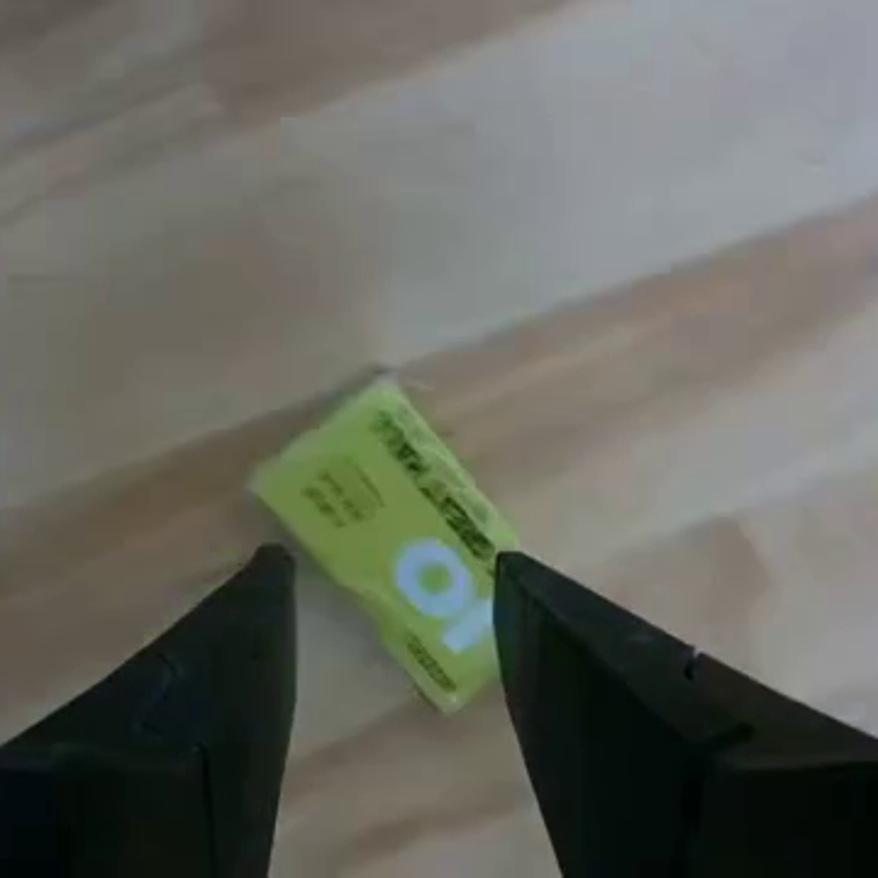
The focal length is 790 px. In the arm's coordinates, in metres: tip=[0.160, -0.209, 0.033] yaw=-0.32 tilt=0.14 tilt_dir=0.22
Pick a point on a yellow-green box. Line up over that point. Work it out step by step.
Yellow-green box: at (386, 537)
Where the gripper would land: (364, 508)
Gap right in the picture ≈ 0.004 m
Gap up in the picture ≈ -0.006 m
Picture right, in the arm's axes = (cos(yaw), sin(yaw)) = (cos(-0.32), sin(-0.32)) = (0.949, -0.315)
Picture up, in the arm's axes = (-sin(yaw), cos(yaw)) = (0.315, 0.949)
Move = gap right * picture right + gap up * picture up = 0.004 * (0.949, -0.315) + (-0.006) * (0.315, 0.949) = (0.002, -0.007) m
New position = tip + move = (0.160, -0.209) + (0.002, -0.007) = (0.162, -0.216) m
Length of the move = sqrt(0.002^2 + (-0.007)^2) = 0.007 m
Lined up before the move (within 0.02 m)? 0.007 < 0.02, so yes
